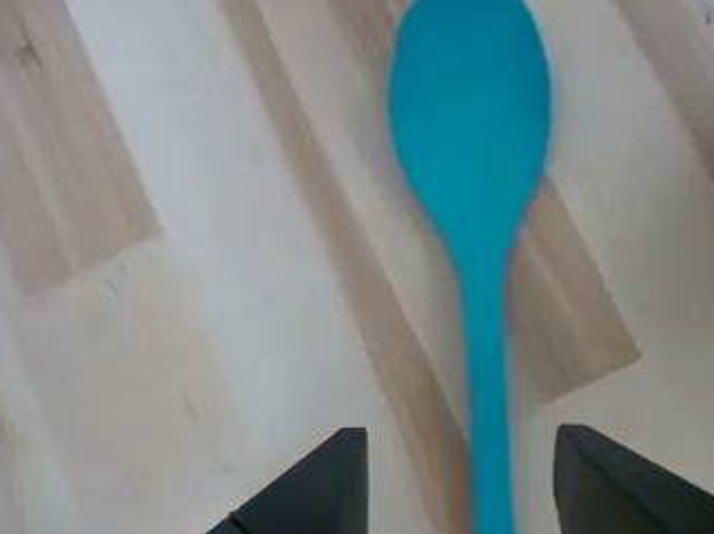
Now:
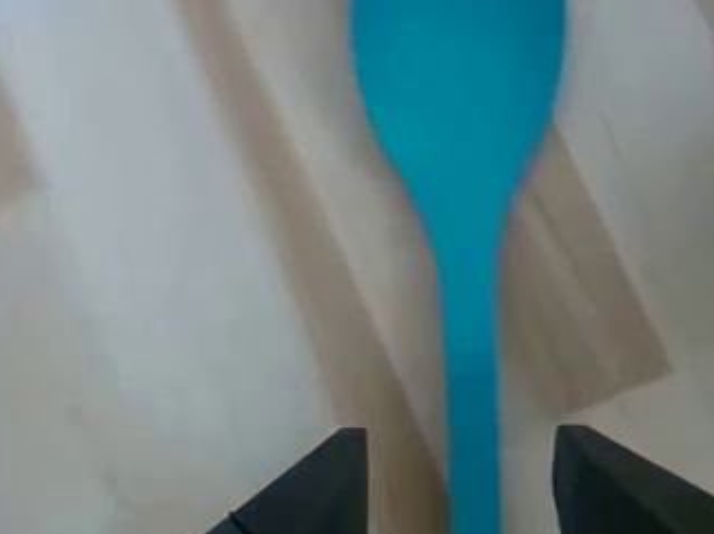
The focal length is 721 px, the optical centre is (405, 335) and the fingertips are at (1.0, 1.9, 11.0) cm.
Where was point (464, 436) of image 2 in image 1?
[482, 416]
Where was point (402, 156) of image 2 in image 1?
[430, 201]
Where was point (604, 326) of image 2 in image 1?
[587, 324]
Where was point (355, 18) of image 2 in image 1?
[392, 98]
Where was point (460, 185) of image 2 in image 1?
[473, 221]
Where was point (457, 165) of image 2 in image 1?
[471, 205]
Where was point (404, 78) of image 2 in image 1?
[430, 143]
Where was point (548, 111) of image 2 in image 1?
[540, 163]
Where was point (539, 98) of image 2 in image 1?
[532, 153]
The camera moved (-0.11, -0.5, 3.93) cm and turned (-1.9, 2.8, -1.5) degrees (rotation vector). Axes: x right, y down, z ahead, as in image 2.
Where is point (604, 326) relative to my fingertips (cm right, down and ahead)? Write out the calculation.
In image 1: (587, 324)
Lens distortion: small
Corrected for the turn = (587, 324) rotated by (1.9, -2.8, 1.5) degrees = (551, 305)
Shift in x = 551 - 604 = -53 px
Pixels from centre = 551 - 405 = 146 px
Depth = (focal length * move right - pixels from centre * move ahead) / shift = (721 * (-0.11) - 146 * 3.93) / (-53) = (-79.31 - 573.78) / (-53) = -653.09 / (-53) = 12.3 cm
Right of the camera = (x - centre x) * depth / focal length = (604 - 405) * 12.3 / 721 = 3.4 cm
Down from the camera = (y - centre y) * depth / focal length = (326 - 335) * 12.3 / 721 = -0.2 cm
From the fingertips = (right, down, depth) - fingertips = (3.4, -0.2, 12.3) - (1.0, 1.9, 11.0) = (2.4, -2.1, 1.3) cm
Would closing now pinch that exact spot? no
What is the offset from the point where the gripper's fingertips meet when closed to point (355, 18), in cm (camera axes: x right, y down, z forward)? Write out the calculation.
In image 1: (392, 98)
Lens distortion: small
Corrected for the turn = (392, 98) rotated by (1.9, -2.8, 1.5) degrees = (363, 70)
Shift in y = 70 - 18 = 52 px
Pixels from centre = 70 - 335 = -265 px
Depth = (focal length * move down - pixels from centre * move ahead) / shift = (721 * (-0.5) - (-265) * 3.93) / 52 = (-360.5 - (-1041.45)) / 52 = 680.95 / 52 = 13.1 cm
Right of the camera = (x - centre x) * depth / focal length = (355 - 405) * 13.1 / 721 = -0.9 cm
Down from the camera = (y - centre y) * depth / focal length = (18 - 335) * 13.1 / 721 = -5.8 cm
From the fingertips = (right, down, depth) - fingertips = (-0.9, -5.8, 13.1) - (1.0, 1.9, 11.0) = (-1.9, -7.7, 2.1) cm
Would closing now pinch that exact spot? no
